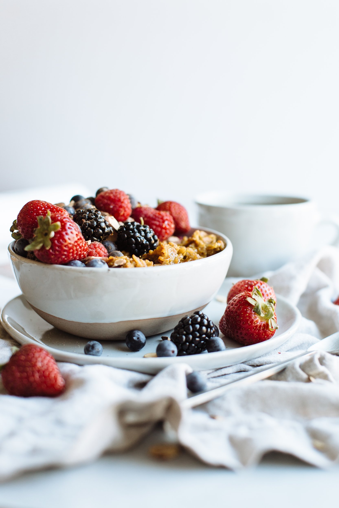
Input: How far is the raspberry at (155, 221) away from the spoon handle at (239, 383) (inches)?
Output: 6.0 in
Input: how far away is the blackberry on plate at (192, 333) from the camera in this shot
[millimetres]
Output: 392 mm
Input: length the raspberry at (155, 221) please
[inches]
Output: 1.3 in
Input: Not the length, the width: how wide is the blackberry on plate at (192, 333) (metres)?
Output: 0.022 m
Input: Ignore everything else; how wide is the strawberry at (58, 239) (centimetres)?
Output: 3.3 cm
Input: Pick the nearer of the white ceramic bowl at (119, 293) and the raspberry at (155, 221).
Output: the white ceramic bowl
